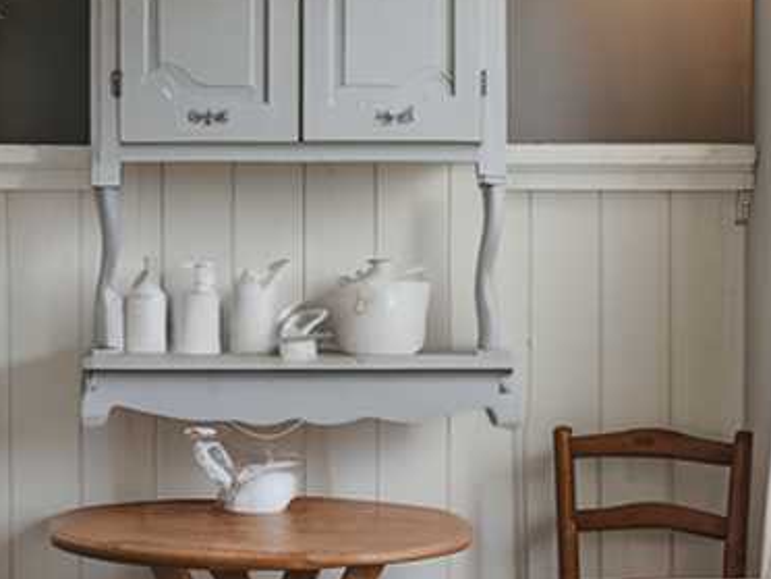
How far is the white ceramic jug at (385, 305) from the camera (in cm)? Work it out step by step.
Edges: (328, 310), (430, 310)
True size ≈ 20.1 cm
Size in the image = 430 - 328 = 102 px
Focal length ≈ 2600 px
Depth = focal length · true size / size in the image = 2600 · 20.1 / 102 = 512.4 cm
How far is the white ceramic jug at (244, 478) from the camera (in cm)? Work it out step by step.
Edges: (192, 459), (298, 489)
True size ≈ 21.4 cm
Size in the image = √((298 - 192)² + (489 - 459)²) = 110 px
Depth = focal length · true size / size in the image = 2600 · 21.4 / 110 = 505.8 cm
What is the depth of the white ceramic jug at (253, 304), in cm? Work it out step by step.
Edges: (269, 262), (261, 356)
True size ≈ 18.7 cm
Size in the image = √((269 - 261)² + (356 - 262)²) = 94 px
Depth = focal length · true size / size in the image = 2600 · 18.7 / 94 = 517.2 cm
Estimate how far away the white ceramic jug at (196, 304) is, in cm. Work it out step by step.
Edges: (196, 262), (196, 358)
True size ≈ 19.0 cm
Size in the image = 358 - 262 = 96 px
Depth = focal length · true size / size in the image = 2600 · 19.0 / 96 = 514.6 cm
